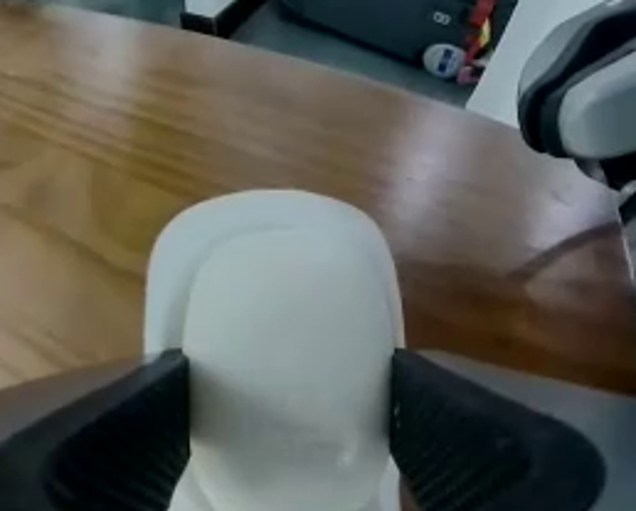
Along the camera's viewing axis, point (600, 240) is 24 centimetres out.
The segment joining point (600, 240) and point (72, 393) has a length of 31 centimetres.
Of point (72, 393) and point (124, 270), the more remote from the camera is point (124, 270).
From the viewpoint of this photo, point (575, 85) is 10 centimetres away.
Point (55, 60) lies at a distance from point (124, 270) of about 22 centimetres.
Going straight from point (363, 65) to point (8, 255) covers 113 centimetres.
